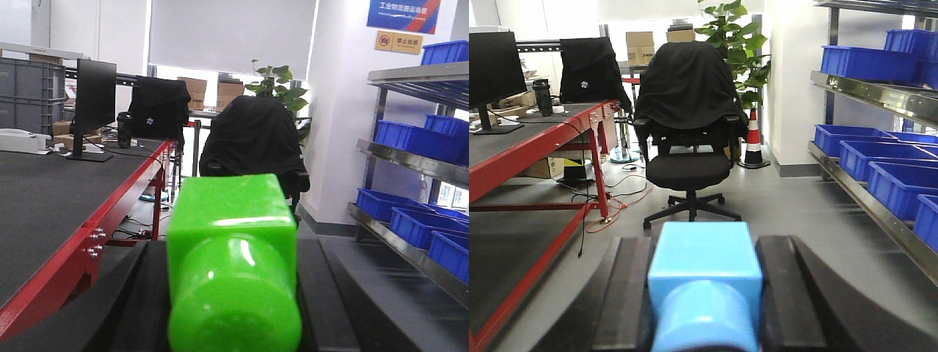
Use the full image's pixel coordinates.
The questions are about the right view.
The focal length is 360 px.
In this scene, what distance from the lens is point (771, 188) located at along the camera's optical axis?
270.3 cm

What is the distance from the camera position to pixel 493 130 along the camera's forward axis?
1.733m

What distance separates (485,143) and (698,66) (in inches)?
48.36

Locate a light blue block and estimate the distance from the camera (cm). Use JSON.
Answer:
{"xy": [704, 275], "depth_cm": 8.4}

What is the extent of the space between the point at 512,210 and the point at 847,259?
2.005 metres

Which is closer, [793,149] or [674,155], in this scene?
[674,155]

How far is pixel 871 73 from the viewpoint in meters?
2.047

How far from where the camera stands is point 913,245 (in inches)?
54.88

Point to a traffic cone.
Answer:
(755, 139)

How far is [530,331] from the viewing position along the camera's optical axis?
1490 mm

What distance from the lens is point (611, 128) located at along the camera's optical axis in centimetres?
251.4

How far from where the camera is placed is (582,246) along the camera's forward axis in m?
2.076

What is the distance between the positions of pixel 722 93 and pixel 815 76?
2.370 feet

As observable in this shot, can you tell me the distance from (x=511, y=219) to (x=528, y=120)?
861mm

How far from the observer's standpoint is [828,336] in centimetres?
7.1

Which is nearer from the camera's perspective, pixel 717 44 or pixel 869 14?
pixel 869 14

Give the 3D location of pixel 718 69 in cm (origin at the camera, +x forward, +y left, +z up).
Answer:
(222.9, -9.1, 57.5)

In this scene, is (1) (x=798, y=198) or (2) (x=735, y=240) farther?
(1) (x=798, y=198)

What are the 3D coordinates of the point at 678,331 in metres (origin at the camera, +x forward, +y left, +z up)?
(0.075, 0.005, -0.034)
